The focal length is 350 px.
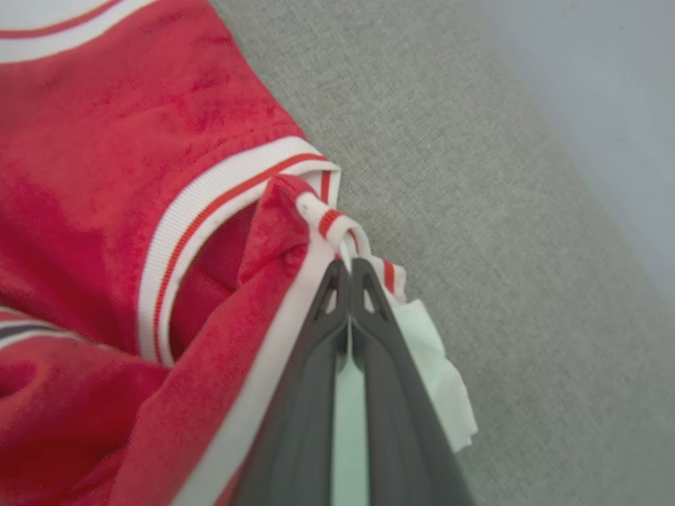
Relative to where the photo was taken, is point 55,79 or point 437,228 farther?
point 437,228

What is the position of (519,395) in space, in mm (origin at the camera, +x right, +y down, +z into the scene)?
(84, 66, 155)

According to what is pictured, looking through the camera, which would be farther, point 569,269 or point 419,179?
point 569,269

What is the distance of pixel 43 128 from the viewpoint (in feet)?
0.355

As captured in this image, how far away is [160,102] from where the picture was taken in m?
0.119

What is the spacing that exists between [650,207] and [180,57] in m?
0.431

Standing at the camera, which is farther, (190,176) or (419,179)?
(419,179)

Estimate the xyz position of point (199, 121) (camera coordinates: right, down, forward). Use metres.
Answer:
(-0.049, -0.046, 0.121)

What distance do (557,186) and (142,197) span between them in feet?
0.655

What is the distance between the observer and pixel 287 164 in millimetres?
124

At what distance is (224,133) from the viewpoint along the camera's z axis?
0.122m

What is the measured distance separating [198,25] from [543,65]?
339 mm

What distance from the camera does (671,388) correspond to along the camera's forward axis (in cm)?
19.1

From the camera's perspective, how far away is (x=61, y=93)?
0.111m

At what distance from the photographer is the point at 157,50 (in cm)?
12.0

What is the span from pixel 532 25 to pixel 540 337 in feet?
1.008

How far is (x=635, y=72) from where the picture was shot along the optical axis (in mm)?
270

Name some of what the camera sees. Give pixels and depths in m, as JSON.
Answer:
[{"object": "garment", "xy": [73, 176], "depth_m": 0.107}]
